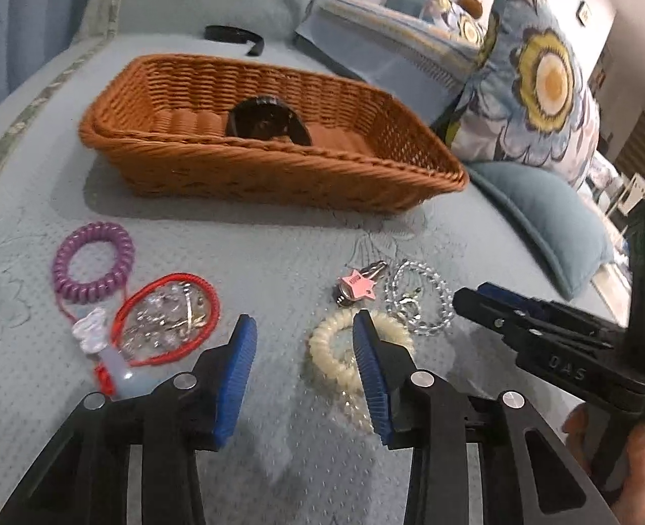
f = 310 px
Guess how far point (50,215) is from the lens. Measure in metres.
About 0.151 metres from the camera.

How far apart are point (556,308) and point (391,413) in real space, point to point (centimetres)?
Best guess: 18.4 centimetres.

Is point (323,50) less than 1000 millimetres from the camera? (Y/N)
Y

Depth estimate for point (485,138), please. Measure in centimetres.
Close to 40.5 centimetres.

